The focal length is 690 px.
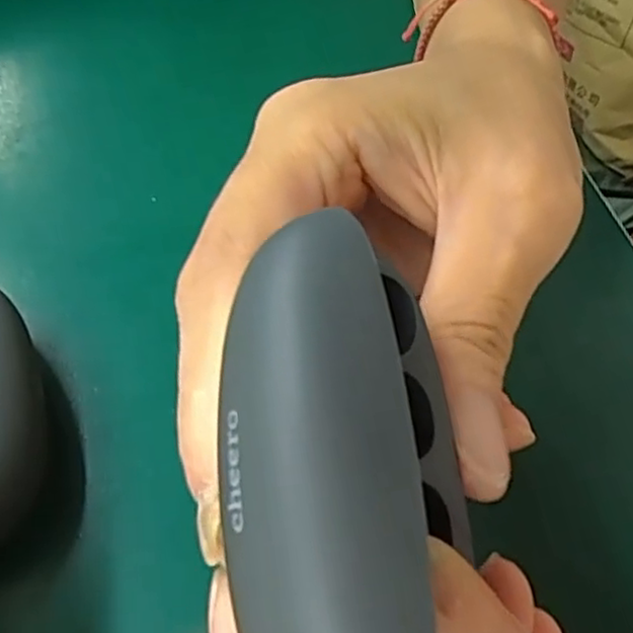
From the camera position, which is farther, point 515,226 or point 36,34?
point 36,34

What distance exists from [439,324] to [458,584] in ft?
0.155

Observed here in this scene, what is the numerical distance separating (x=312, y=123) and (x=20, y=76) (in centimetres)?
27.9

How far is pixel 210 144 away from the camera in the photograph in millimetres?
437

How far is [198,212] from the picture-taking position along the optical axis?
45.3 cm

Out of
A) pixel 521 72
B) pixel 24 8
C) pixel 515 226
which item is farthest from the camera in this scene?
pixel 24 8

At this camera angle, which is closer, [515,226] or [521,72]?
[515,226]

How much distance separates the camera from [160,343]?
0.651ft

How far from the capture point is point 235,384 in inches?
3.59

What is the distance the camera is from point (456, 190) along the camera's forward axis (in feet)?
0.455

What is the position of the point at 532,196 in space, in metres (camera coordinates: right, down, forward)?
(0.041, -0.024, 0.133)

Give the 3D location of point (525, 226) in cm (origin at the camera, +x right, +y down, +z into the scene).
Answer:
(4.0, -1.8, 13.2)

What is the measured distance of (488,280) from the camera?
131 millimetres

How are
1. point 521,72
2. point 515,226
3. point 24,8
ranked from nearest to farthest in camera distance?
point 515,226
point 521,72
point 24,8

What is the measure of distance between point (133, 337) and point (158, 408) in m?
0.024

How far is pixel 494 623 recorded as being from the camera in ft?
0.312

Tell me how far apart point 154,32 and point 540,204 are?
30.2cm

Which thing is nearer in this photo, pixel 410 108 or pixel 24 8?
pixel 410 108

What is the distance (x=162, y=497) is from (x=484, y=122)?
11.6 cm

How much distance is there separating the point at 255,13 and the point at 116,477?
0.302m

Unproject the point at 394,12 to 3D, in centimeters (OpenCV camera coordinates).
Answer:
(4.9, -19.1, 41.2)

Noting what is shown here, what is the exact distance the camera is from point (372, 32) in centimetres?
42.2

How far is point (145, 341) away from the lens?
199 millimetres
